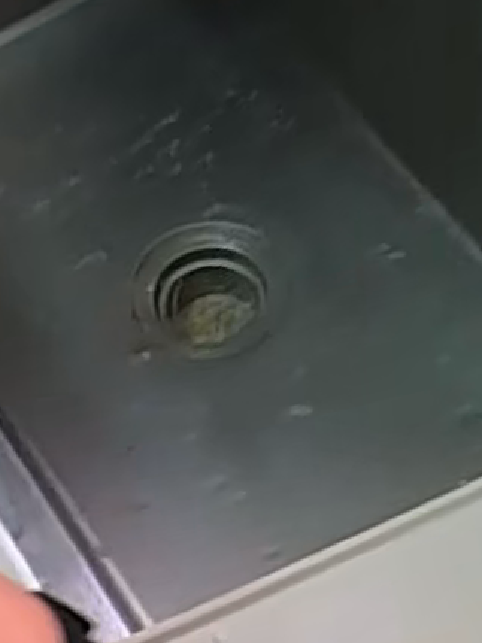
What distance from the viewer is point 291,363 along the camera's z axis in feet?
2.590

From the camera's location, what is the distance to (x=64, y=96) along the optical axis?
92.0cm

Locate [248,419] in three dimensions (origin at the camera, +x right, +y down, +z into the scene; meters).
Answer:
(0.005, 0.065, 0.777)

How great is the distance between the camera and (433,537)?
51.9 centimetres

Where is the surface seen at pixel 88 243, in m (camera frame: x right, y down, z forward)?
(-0.106, -0.052, 0.844)

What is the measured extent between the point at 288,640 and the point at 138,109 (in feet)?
1.665

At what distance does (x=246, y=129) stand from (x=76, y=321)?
0.640 feet

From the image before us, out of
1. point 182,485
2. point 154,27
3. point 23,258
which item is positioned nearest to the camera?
point 182,485

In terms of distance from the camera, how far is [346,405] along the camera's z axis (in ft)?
2.541

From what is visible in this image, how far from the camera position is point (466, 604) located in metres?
0.503

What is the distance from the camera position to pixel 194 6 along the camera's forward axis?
93.2cm

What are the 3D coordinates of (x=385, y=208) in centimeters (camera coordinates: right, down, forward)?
(10.0, -7.6, 84.1)

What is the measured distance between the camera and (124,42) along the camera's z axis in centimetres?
93.2

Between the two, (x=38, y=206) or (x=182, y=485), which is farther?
(x=38, y=206)

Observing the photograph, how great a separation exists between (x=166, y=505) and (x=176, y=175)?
0.249 metres

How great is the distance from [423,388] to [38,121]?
0.356m

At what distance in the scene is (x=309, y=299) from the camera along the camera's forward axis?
2.673 feet

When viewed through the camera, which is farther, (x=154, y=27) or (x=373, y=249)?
(x=154, y=27)

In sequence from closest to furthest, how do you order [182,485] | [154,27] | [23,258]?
[182,485], [23,258], [154,27]

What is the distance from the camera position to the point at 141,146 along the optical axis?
88.5 cm

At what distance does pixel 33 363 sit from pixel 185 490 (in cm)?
13.6

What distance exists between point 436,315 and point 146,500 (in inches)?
8.94
